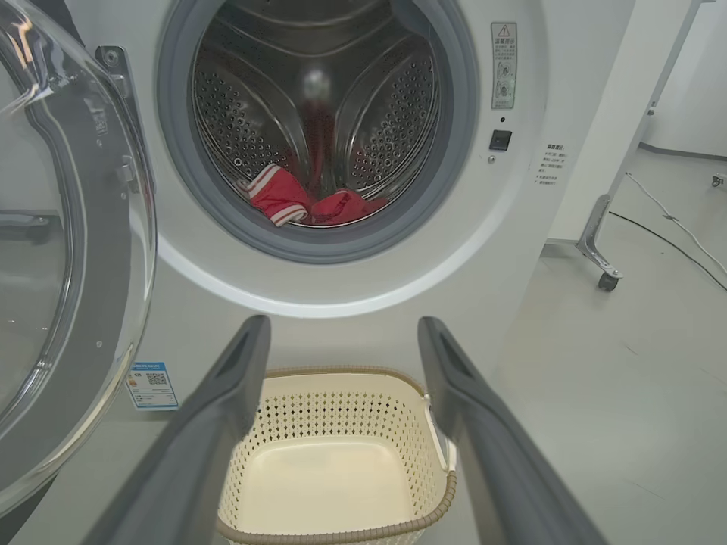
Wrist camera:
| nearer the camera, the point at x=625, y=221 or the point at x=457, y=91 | the point at x=457, y=91 |
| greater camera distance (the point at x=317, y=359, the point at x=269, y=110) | the point at x=269, y=110 |
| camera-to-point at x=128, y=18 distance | 31.2 cm |
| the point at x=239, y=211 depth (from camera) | 42.3 cm |
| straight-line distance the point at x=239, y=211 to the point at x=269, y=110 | 35.2 cm |
